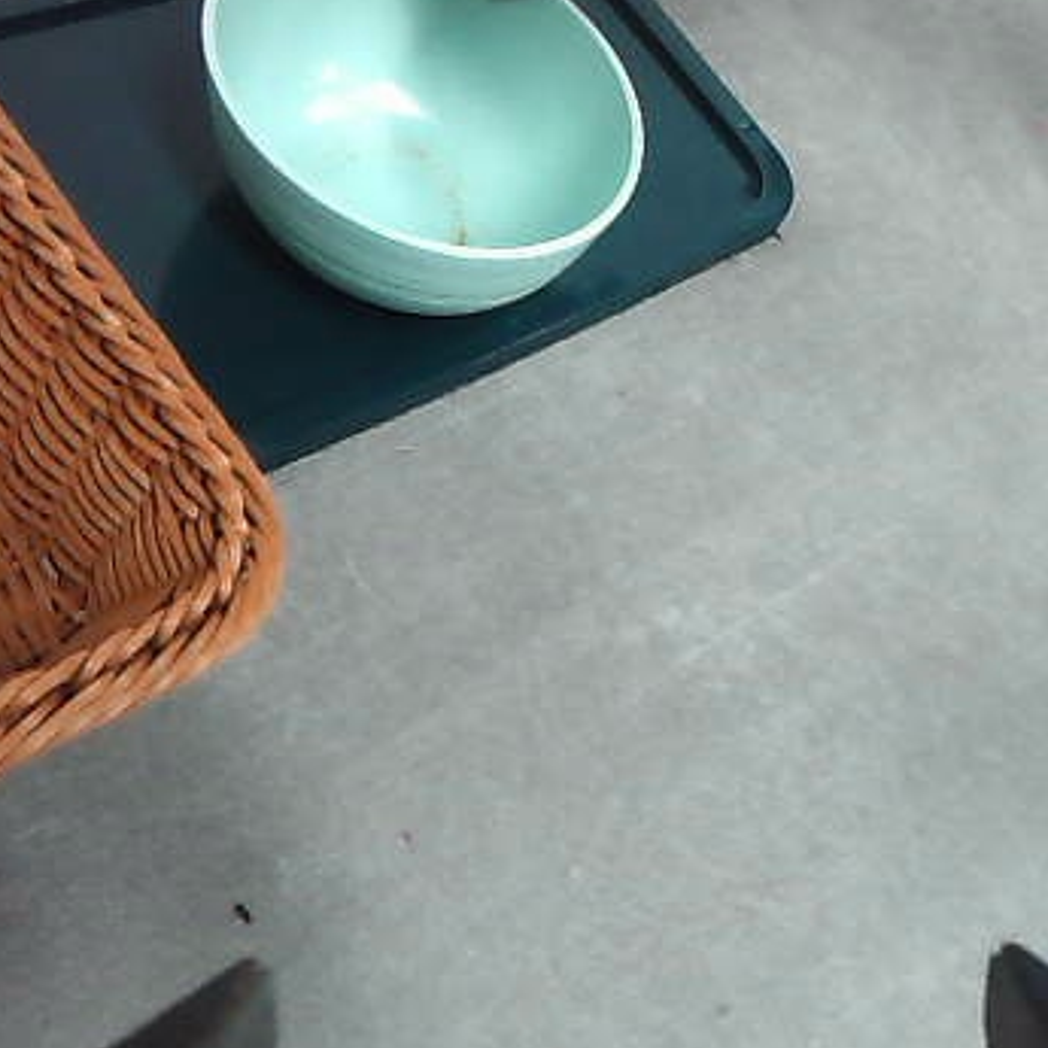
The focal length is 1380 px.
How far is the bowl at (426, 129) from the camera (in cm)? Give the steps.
Actual span ~ 12.1 cm
Opposite edges: (217, 123), (642, 123)
Span in the image = 642 - 217 = 425 px
Depth = focal length * actual span / span in the image = 1380 * 12.1 / 425 = 39.3 cm
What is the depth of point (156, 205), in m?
0.393
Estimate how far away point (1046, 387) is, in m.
0.506
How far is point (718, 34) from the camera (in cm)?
52.2
